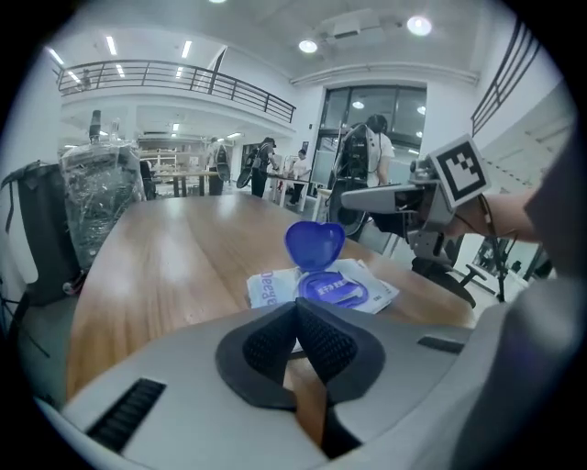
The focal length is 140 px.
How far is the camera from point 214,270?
0.217 m

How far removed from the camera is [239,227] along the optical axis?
386 mm

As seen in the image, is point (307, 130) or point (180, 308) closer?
point (180, 308)

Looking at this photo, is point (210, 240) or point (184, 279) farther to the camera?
point (210, 240)

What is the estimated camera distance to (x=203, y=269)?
210 millimetres

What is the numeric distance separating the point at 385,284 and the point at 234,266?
0.899ft

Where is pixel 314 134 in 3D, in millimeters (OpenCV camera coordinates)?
(700, -4112, 4963)

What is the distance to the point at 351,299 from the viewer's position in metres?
0.173

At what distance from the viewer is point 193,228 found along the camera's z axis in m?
0.320

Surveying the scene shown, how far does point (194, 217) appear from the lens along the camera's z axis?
0.385 metres

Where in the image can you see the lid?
[313,243]

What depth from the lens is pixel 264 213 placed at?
1.754ft

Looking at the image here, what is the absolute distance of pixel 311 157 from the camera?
529.3cm

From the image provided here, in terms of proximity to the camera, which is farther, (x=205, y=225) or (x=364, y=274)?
(x=205, y=225)

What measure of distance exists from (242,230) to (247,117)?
5.530 metres

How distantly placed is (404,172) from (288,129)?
16.311 ft

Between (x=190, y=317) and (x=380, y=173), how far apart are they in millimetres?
1324

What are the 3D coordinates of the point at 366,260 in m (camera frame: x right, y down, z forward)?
(0.174, 0.065, 0.325)
